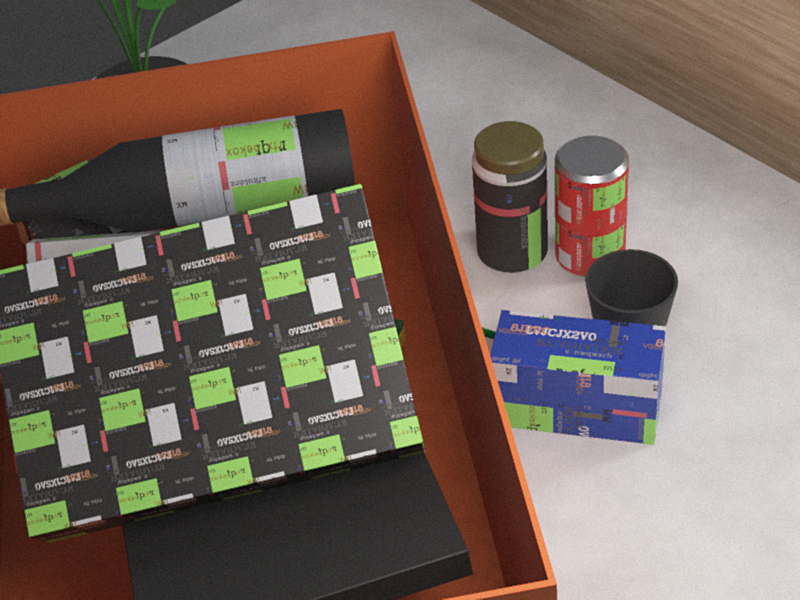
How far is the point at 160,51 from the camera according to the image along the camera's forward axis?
1.737m

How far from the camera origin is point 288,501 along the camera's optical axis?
108.6 cm

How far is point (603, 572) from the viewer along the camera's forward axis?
46.61 inches

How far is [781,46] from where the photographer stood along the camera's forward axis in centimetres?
149.4

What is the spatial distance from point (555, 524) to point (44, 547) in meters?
0.414

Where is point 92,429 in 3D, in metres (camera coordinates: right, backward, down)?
(-0.215, -1.068, 0.091)

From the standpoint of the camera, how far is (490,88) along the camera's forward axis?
1.639 m

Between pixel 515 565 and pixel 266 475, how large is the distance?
18.9 centimetres

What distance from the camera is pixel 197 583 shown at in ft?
3.391

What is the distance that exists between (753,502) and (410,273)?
396 millimetres

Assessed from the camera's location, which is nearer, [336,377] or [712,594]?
[336,377]

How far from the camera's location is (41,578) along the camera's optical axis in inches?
47.94

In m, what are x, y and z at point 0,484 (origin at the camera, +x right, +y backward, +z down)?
(-0.335, -1.280, 0.155)

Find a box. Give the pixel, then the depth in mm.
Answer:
(580, 375), 1230 mm

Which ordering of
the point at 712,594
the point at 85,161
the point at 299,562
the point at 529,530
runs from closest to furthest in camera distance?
the point at 529,530 → the point at 299,562 → the point at 712,594 → the point at 85,161

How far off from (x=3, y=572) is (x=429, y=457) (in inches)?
14.08

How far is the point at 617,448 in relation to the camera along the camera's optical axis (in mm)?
1271

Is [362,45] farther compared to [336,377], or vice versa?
[362,45]
